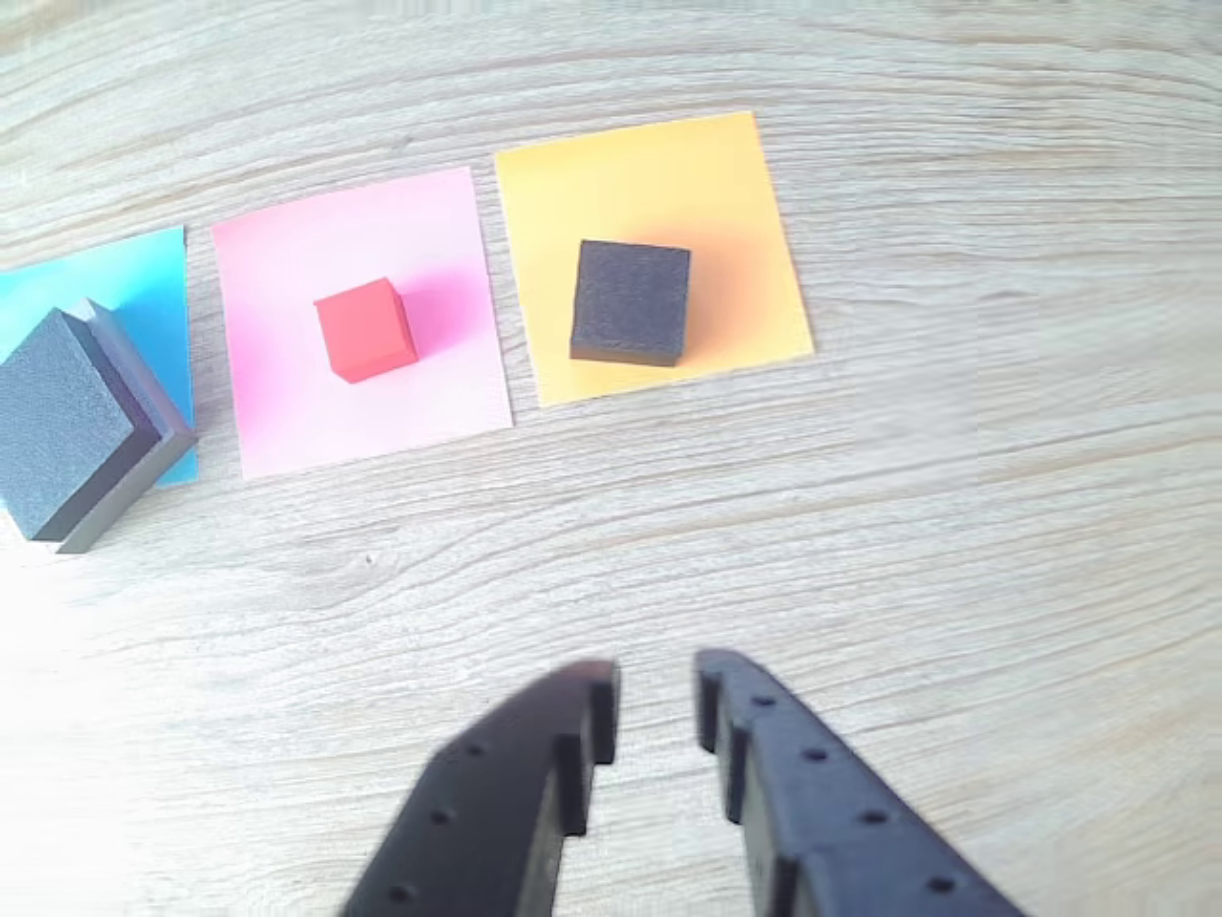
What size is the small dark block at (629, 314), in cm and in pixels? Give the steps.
True size ~ 5.8 cm
Edge pixels: (625, 363), (635, 246)
Apparent size = sqrt((635 - 625)**2 + (363 - 246)**2) = 117 px
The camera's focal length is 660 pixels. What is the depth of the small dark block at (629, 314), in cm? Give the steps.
Depth = focal length * true size / apparent size = 660 * 5.8 / 117 = 32.7 cm
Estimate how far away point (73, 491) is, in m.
0.302
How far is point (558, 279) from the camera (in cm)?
35.0
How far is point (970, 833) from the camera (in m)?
0.311
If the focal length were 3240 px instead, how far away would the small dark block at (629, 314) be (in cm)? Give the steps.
Depth = focal length * true size / apparent size = 3240 * 5.8 / 117 = 160.6 cm
